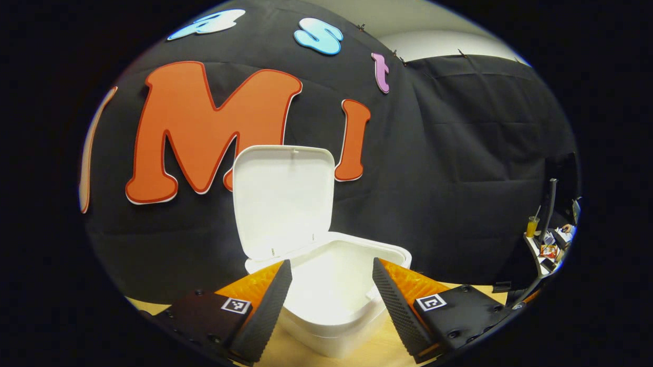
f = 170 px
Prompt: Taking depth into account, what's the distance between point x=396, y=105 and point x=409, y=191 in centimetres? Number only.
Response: 50.7

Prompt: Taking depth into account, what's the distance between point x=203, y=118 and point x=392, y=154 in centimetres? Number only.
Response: 69.1

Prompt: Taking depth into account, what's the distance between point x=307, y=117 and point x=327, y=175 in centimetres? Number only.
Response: 17.6

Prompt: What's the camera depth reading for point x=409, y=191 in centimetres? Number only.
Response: 78.5

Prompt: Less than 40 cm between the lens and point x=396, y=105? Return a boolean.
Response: False

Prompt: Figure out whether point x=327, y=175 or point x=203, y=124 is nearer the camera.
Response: point x=203, y=124

